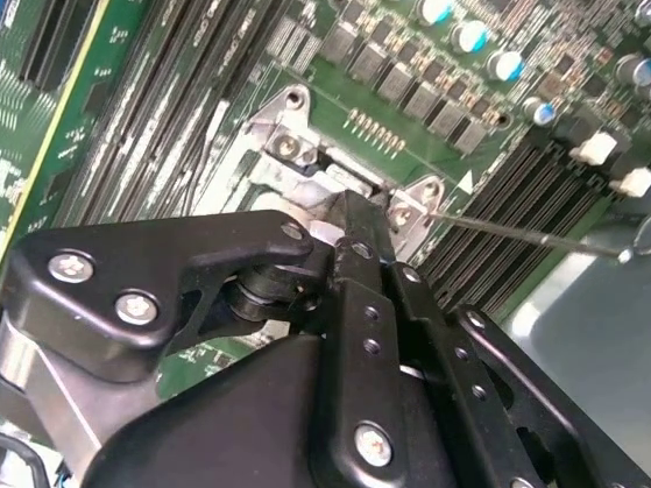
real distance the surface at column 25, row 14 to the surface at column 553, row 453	18.0cm
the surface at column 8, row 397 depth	7.6cm
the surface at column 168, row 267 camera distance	8.2cm
